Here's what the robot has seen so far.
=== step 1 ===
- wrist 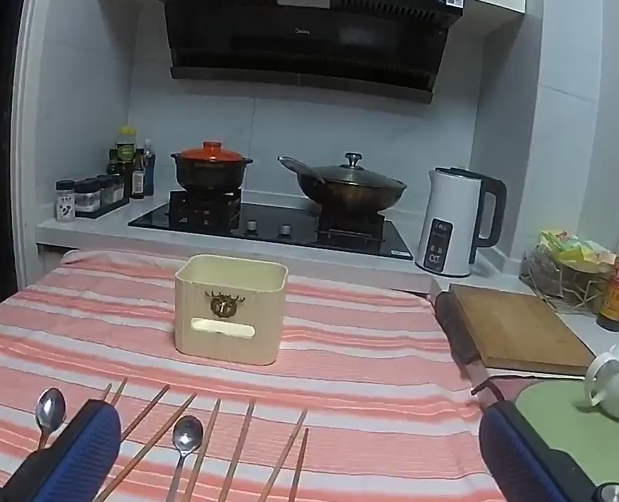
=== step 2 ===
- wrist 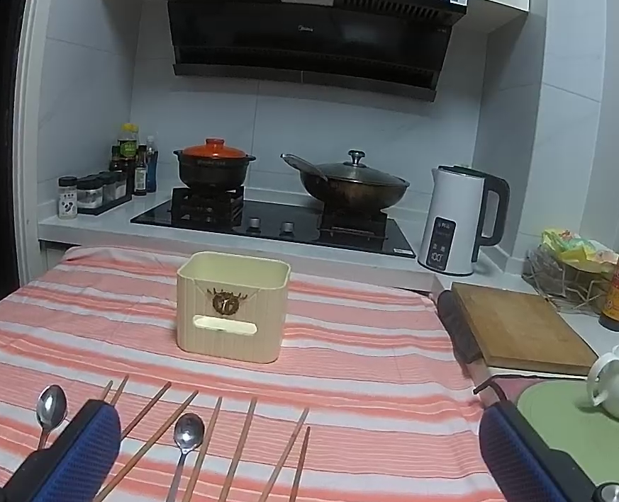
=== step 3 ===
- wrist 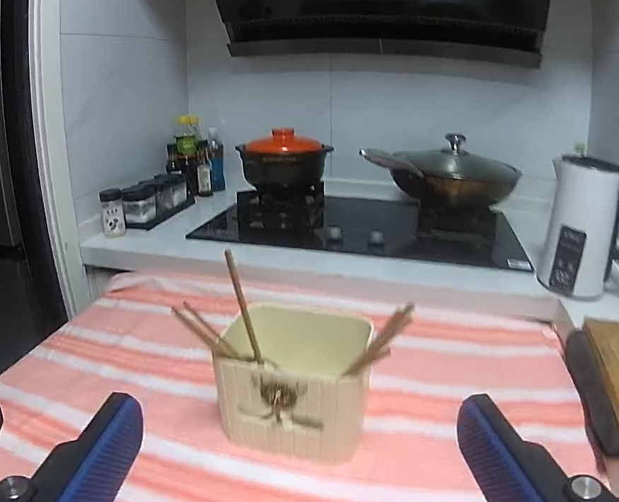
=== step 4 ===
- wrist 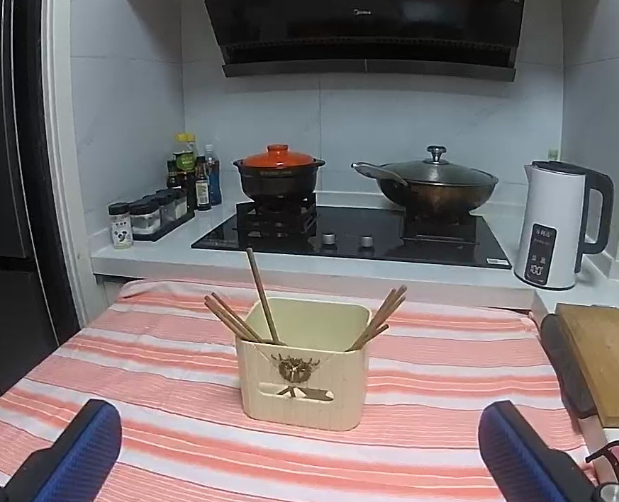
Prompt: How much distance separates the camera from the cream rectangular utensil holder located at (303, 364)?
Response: About 49.7 centimetres.

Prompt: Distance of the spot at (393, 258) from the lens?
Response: About 94.2 centimetres.

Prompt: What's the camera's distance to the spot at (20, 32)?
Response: About 76.0 centimetres.

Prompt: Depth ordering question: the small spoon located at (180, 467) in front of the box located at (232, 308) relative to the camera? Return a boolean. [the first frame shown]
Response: True

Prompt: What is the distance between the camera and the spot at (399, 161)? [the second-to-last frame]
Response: About 77.2 centimetres.

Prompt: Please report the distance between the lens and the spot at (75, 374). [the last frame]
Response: About 61.8 centimetres.

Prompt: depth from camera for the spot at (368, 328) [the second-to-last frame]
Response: About 49.4 centimetres.

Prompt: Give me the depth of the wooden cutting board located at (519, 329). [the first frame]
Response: About 67.4 centimetres.

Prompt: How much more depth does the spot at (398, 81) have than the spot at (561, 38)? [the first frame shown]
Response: About 43.5 centimetres.

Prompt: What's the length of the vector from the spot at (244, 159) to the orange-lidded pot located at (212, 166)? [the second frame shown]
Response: About 10.0 centimetres.

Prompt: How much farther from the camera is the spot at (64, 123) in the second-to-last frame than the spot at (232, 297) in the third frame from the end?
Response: 22.3 centimetres.

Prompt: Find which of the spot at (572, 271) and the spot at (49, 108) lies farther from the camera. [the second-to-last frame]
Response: The spot at (49, 108).

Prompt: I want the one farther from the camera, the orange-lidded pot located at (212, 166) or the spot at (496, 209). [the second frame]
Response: The orange-lidded pot located at (212, 166).

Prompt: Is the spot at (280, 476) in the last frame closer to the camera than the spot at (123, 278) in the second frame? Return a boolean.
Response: True

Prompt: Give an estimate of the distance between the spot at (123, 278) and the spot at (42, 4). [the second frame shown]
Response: About 73.6 centimetres.

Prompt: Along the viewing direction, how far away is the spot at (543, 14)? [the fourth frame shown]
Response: About 107.3 centimetres.

